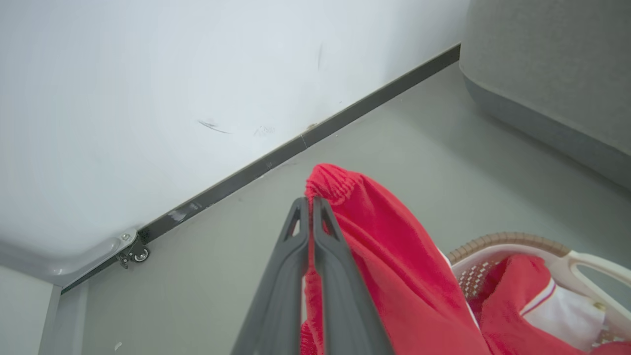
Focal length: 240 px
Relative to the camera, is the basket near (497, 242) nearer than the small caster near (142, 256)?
Yes.
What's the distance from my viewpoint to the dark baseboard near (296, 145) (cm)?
62.3 centimeters.
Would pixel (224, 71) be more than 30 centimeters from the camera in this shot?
Yes.
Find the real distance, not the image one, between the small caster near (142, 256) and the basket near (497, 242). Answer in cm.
69.4 centimeters.
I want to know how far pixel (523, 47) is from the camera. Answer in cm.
32.4 centimeters.
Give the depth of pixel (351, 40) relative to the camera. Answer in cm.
50.4 centimeters.
